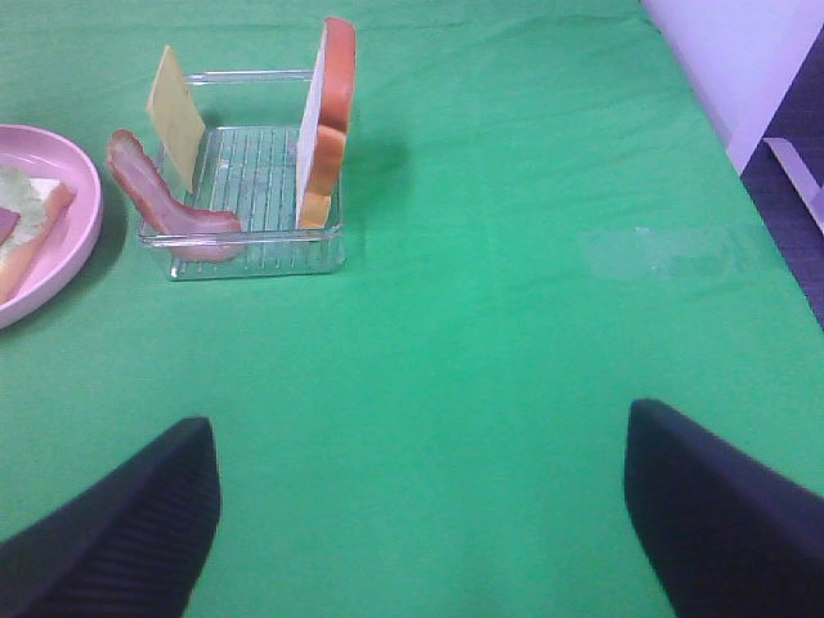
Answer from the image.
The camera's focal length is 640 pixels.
<question>Distance from the jaw tips to the bread slice seen at <325, 125> along the approach axis? Reply in plain English.</question>
<answer>Something like 31.1 centimeters.</answer>
<question>how do i move the hand so it points straight at the bread slice seen at <325, 125>, left/right and up/down
Reply in plain English.</question>
<answer>Just 4.8 centimeters to the left and 2.3 centimeters up.</answer>
